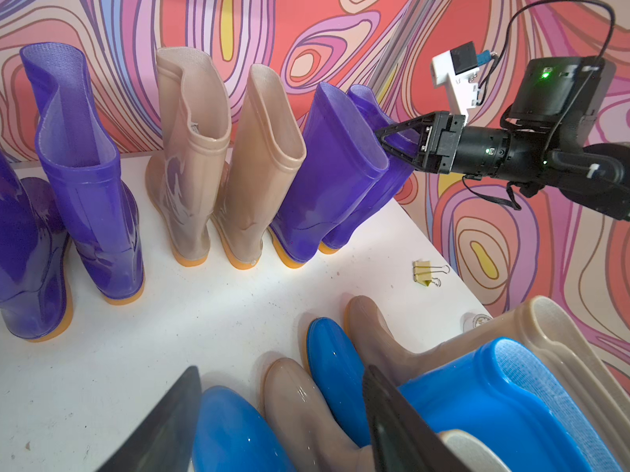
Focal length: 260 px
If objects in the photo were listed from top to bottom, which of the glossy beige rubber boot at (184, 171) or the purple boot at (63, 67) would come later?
The glossy beige rubber boot
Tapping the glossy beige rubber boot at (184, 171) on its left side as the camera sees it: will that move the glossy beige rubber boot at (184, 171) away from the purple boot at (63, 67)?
Yes
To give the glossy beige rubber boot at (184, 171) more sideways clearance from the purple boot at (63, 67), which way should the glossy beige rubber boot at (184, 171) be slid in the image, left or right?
Right
